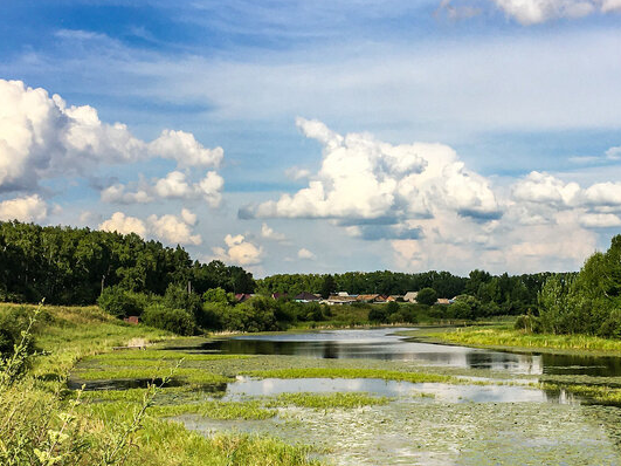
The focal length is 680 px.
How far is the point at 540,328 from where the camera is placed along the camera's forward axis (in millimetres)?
70688

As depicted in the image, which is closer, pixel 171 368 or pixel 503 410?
pixel 171 368

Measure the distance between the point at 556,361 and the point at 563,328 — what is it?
20924mm

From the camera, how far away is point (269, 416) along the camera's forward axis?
23.3 metres

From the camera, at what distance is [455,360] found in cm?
5085

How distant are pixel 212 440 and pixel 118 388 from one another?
1626 cm

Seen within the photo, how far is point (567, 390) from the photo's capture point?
3059cm

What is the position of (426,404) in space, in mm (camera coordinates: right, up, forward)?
(4666, -6945, 26344)

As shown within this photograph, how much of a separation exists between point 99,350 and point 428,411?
1445 inches

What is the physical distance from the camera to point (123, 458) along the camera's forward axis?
5453 mm

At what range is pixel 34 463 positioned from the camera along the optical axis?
4.37 metres

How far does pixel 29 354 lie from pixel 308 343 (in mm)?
52078

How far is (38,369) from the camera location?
96.9ft

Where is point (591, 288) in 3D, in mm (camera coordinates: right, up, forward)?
(30390, -5986, 69740)

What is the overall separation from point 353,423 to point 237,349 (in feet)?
135

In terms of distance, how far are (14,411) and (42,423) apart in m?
1.33

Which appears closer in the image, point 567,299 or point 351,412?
point 351,412

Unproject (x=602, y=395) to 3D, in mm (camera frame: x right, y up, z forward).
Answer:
(13232, -7323, 28564)

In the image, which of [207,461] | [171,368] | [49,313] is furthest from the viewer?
[49,313]

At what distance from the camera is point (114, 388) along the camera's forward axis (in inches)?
1230

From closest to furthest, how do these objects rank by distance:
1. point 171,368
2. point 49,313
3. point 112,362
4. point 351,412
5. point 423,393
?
point 171,368 < point 351,412 < point 423,393 < point 112,362 < point 49,313

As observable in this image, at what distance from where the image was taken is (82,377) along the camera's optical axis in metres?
35.7

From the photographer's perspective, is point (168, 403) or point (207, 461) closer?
point (207, 461)
